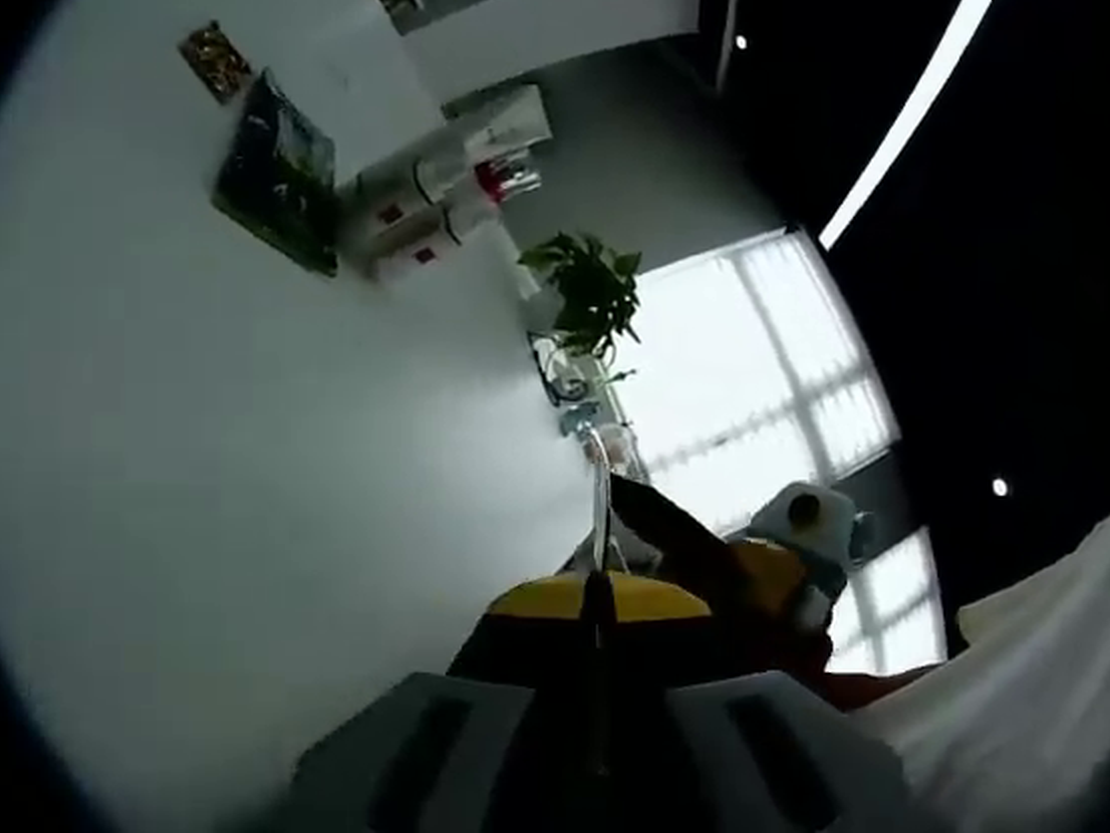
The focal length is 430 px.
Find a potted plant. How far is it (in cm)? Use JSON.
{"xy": [589, 280], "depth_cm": 116.1}
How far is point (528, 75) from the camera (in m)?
2.962
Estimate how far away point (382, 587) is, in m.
0.191
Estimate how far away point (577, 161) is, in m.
2.785
